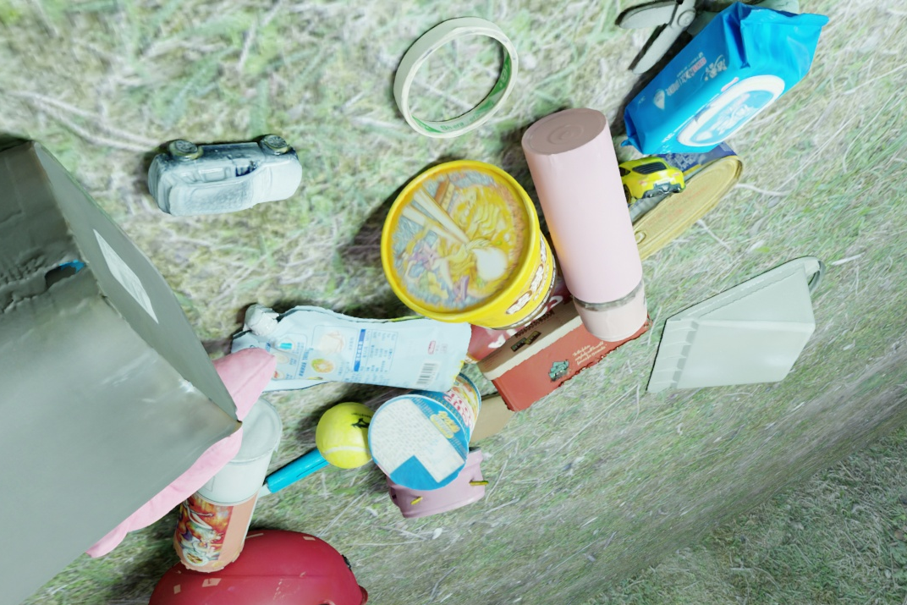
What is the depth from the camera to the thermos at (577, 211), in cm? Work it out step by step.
Edge pixels: (557, 111), (626, 339)
Physical size across the view ≈ 19.5 cm
Apparent size = √((626 - 557)² + (339 - 111)²) = 238 px
Focal length ≈ 780 px
Depth = focal length · physical size / apparent size = 780 · 19.5 / 238 = 63.9 cm
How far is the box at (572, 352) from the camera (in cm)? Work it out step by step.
Edge pixels: (510, 410), (648, 323)
Physical size across the view ≈ 16.2 cm
Apparent size = √((648 - 510)² + (410 - 323)²) = 163 px
Depth = focal length · physical size / apparent size = 780 · 16.2 / 163 = 77.5 cm
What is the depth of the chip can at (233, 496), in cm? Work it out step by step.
Edge pixels: (260, 398), (198, 571)
Physical size across the view ≈ 17.1 cm
Apparent size = √((260 - 198)² + (571 - 398)²) = 184 px
Depth = focal length · physical size / apparent size = 780 · 17.1 / 184 = 72.5 cm
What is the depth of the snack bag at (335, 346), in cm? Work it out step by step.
Edge pixels: (231, 346), (467, 352)
Physical size across the view ≈ 19.8 cm
Apparent size = √((467 - 231)² + (352 - 346)²) = 236 px
Depth = focal length · physical size / apparent size = 780 · 19.8 / 236 = 65.4 cm
